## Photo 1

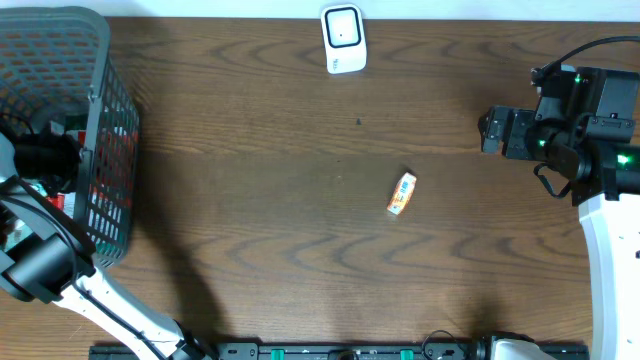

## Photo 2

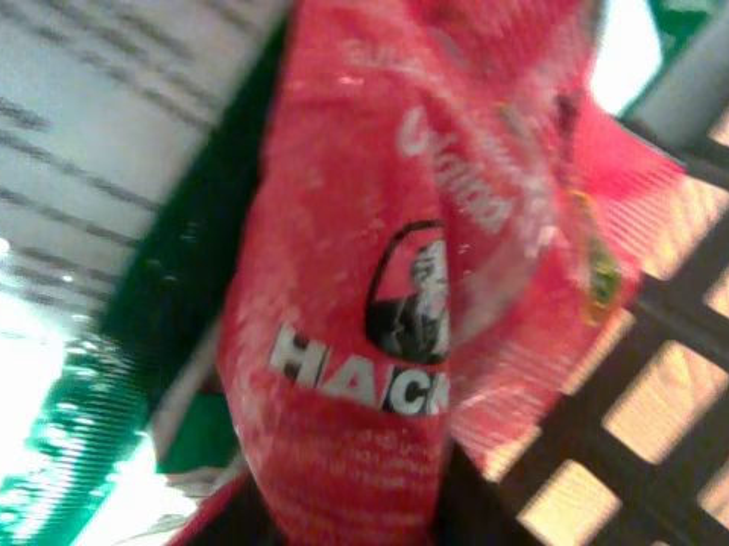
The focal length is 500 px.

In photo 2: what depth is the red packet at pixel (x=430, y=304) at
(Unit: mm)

65 millimetres.

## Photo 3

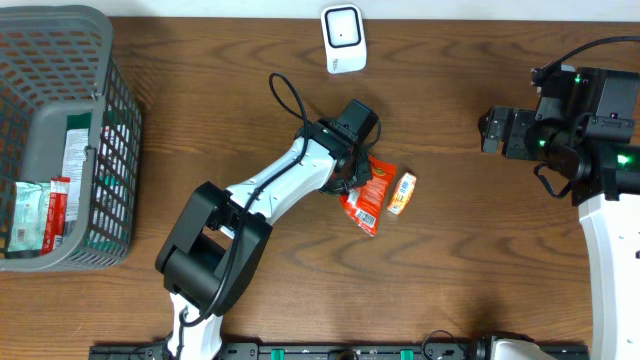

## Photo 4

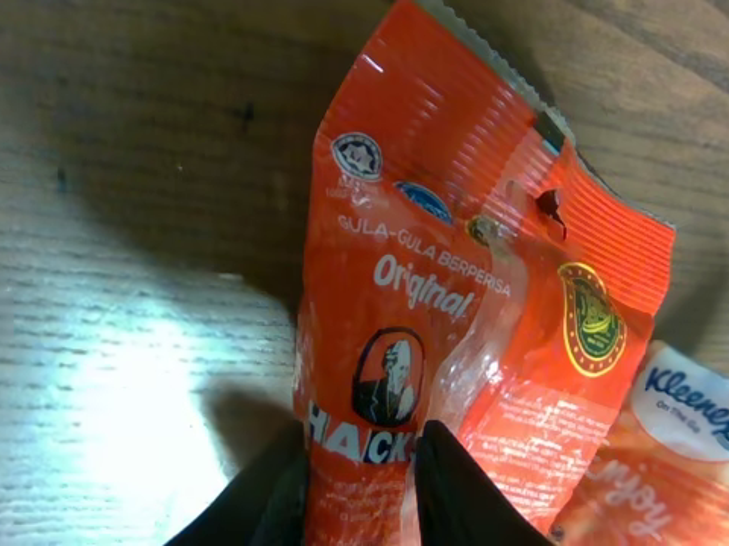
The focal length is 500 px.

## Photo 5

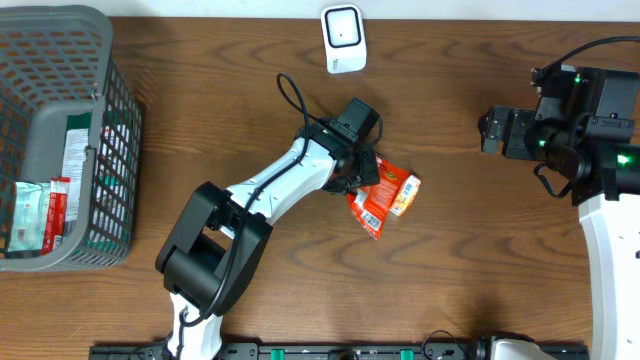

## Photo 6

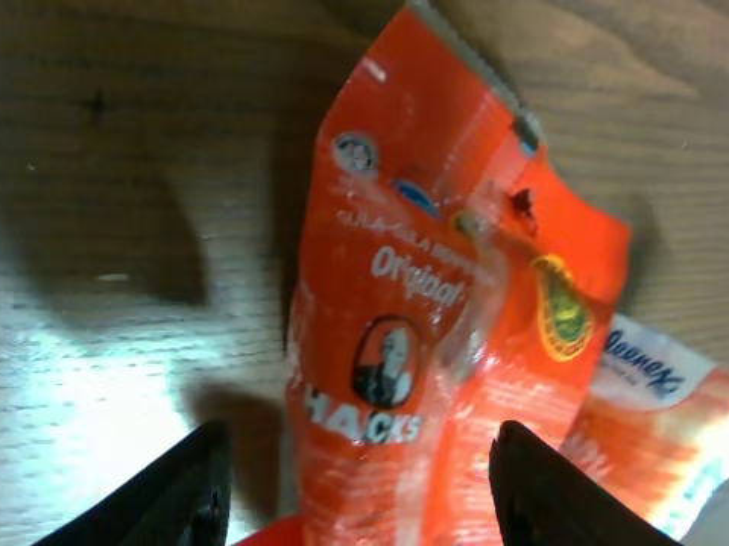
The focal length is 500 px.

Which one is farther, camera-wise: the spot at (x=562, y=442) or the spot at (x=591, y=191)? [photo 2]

The spot at (x=562, y=442).

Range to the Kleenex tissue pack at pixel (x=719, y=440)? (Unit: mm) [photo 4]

133 millimetres.

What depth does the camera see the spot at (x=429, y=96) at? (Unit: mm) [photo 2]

68 millimetres.

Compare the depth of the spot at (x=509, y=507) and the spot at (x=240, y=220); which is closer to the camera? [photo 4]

The spot at (x=509, y=507).

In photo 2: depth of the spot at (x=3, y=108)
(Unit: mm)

61 millimetres.

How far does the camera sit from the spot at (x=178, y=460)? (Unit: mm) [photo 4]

124 millimetres.

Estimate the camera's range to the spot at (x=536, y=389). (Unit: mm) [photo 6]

116 millimetres.

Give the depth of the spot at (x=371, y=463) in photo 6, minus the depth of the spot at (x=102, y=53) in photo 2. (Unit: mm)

31 millimetres.

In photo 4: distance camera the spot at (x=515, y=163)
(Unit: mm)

109 millimetres.

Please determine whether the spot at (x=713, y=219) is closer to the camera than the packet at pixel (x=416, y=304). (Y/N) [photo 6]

N.

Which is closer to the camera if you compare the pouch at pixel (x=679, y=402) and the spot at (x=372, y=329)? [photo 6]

The spot at (x=372, y=329).

